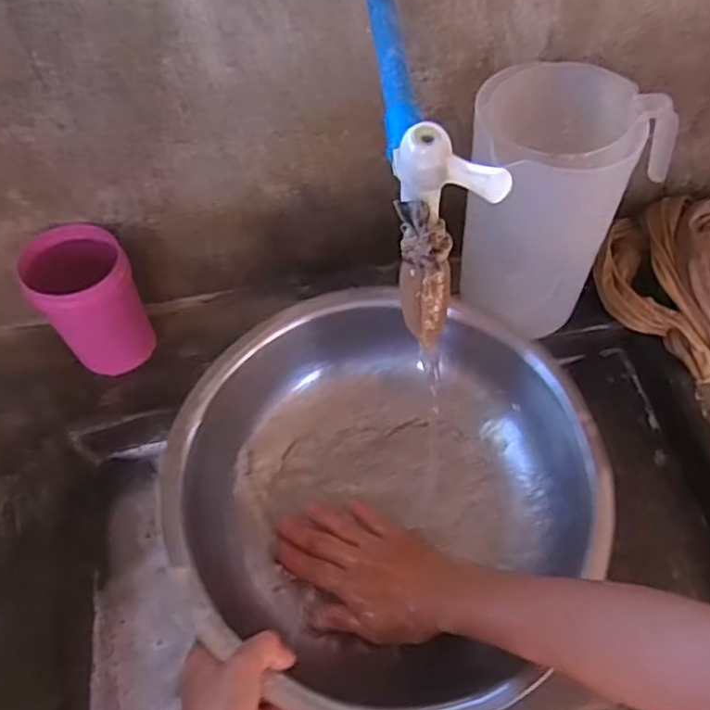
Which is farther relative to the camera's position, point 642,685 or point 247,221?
point 247,221

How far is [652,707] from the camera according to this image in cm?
35.3

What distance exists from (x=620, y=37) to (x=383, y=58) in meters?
0.28

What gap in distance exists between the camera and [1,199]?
24.30 inches

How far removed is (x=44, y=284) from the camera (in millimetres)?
623

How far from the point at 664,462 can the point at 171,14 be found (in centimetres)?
64.2

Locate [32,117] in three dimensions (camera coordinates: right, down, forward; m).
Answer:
(-0.252, -0.190, 0.552)

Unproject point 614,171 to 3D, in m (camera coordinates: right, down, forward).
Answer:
(0.234, -0.164, 0.553)

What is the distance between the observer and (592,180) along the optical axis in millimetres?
558

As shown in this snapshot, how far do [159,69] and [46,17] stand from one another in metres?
0.08

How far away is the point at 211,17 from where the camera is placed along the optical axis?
0.50 meters

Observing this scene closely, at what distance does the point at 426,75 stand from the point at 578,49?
14.5cm

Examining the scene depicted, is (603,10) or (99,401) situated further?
(99,401)

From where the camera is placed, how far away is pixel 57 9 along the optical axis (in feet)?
1.58

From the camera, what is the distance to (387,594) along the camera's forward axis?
491 mm

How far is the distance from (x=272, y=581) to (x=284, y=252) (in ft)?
1.18

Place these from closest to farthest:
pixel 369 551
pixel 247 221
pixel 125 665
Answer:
pixel 369 551 → pixel 125 665 → pixel 247 221

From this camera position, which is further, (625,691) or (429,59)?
(429,59)

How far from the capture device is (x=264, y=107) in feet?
1.91

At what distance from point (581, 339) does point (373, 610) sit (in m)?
0.41

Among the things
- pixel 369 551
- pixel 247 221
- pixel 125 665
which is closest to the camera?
pixel 369 551

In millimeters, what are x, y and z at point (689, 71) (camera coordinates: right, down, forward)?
(339, -287, 612)

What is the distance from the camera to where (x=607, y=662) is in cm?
37.7
